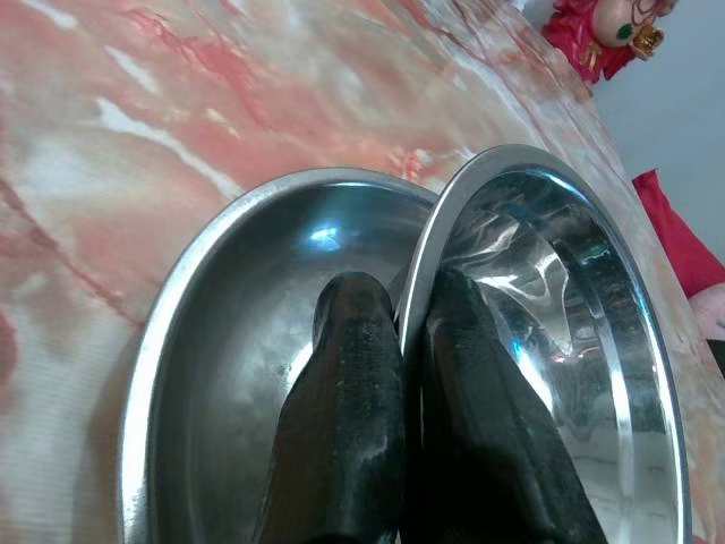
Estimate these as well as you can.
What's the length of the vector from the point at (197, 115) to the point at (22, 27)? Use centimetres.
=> 6.0
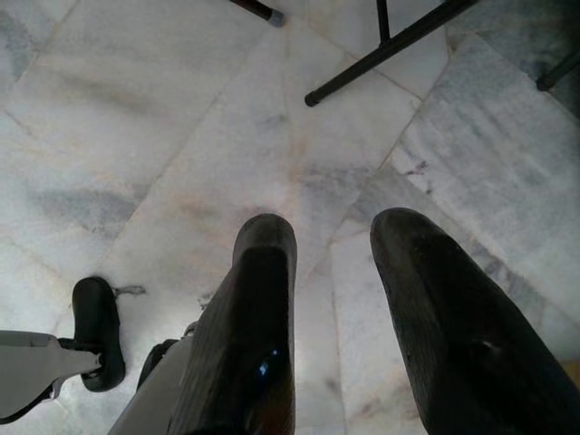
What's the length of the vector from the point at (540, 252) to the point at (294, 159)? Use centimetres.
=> 47.7
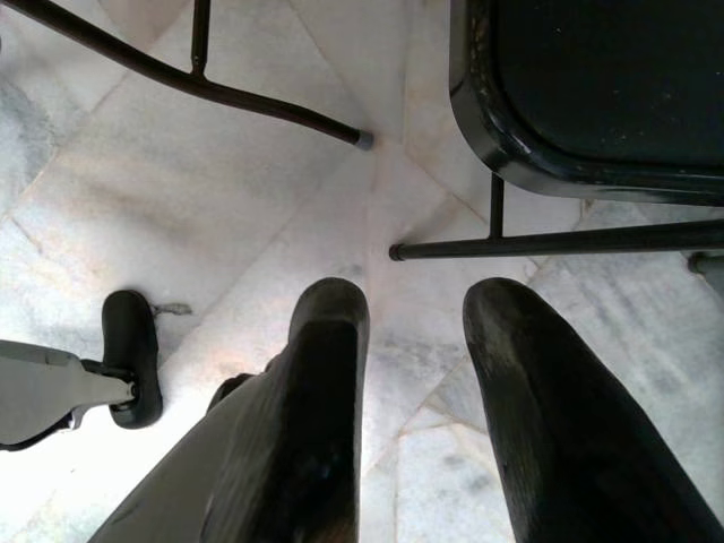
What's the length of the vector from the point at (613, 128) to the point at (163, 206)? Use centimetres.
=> 57.9
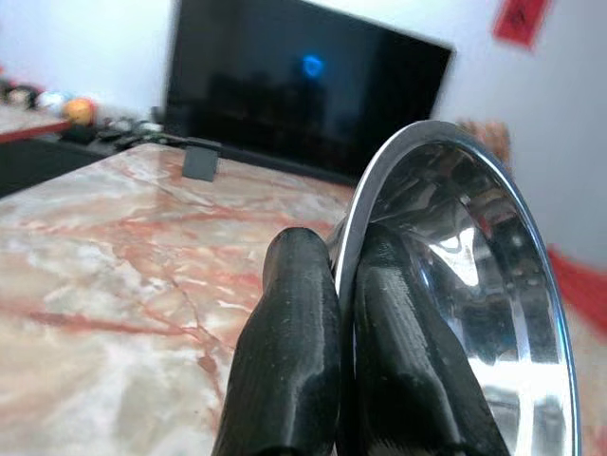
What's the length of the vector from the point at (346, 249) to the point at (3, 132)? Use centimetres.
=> 95.8
